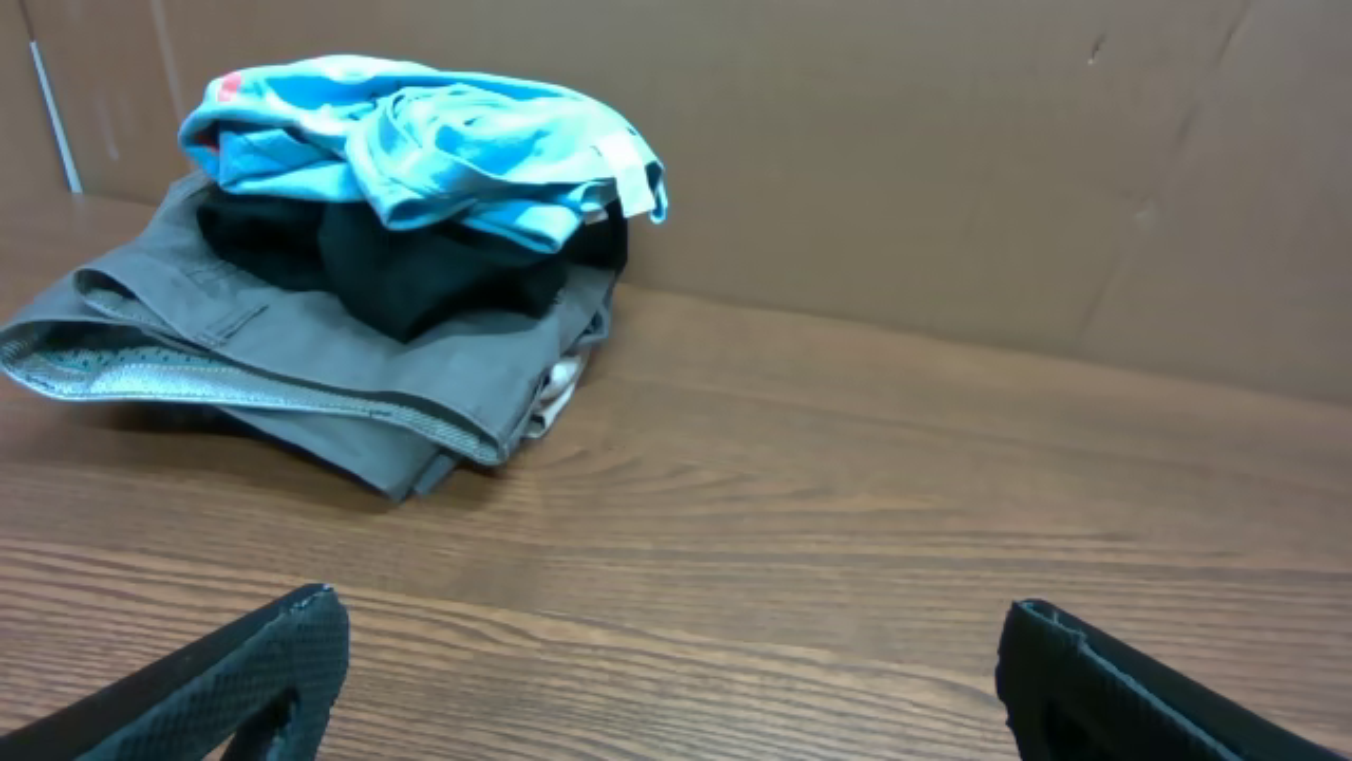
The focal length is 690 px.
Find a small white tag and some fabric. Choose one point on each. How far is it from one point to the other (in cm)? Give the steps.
Small white tag: at (617, 149), depth ≈ 38.2 cm
Fabric: at (415, 275), depth ≈ 32.2 cm
Gap across the image ≈ 12.0 cm
Depth gap = 38.2 - 32.2 = 6.0 cm
Straight-line distance = √(gap across the image² + depth gap²) = √(12.0² + 6.0²) = 13.4 cm
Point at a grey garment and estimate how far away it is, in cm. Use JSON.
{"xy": [161, 326], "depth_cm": 30.5}
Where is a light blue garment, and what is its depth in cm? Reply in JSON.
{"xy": [495, 151], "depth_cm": 33.8}
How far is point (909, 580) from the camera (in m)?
0.352
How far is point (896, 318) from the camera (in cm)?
63.3
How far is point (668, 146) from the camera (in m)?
0.560
